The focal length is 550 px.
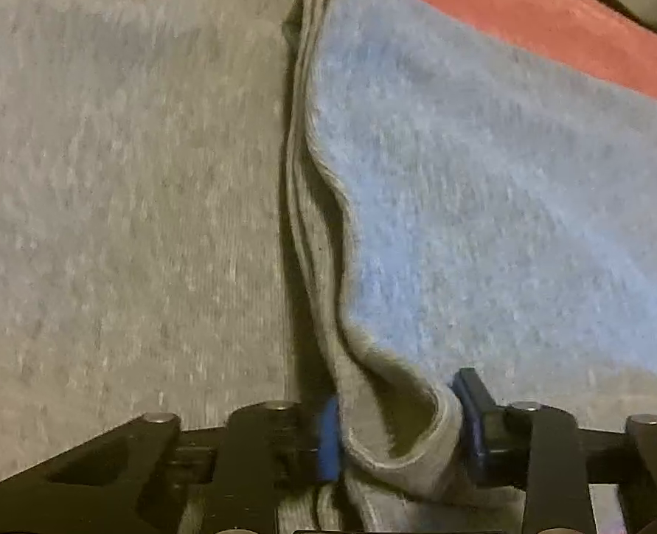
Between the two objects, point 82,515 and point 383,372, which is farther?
point 383,372

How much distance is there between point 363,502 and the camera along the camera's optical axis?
0.12m

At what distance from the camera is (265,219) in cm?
17.1

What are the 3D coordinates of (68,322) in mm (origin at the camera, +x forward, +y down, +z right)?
(136, 15, -69)

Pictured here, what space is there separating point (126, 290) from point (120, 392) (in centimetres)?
2.9

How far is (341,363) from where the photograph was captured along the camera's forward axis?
0.14 m

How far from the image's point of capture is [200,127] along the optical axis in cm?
18.3

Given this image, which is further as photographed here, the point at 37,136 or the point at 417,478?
the point at 37,136

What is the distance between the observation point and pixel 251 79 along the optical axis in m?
0.20

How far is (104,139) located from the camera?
16.6 centimetres

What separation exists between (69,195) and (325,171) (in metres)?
0.08

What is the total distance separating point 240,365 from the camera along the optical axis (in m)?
0.14

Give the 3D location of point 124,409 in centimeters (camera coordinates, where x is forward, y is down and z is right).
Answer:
(12.7, 3.4, -5.0)

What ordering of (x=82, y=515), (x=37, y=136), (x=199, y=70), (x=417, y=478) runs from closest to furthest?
1. (x=82, y=515)
2. (x=417, y=478)
3. (x=37, y=136)
4. (x=199, y=70)

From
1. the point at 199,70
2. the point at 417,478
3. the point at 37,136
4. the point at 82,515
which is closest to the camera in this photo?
the point at 82,515

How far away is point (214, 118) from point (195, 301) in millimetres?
71

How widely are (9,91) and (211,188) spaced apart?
8.1 cm

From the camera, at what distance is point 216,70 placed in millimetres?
199

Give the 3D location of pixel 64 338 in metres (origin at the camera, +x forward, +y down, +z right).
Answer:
(0.134, 0.019, -0.070)

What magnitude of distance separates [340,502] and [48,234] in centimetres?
10.6

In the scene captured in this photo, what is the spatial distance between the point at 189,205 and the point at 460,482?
4.30 inches

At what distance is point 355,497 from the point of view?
125mm
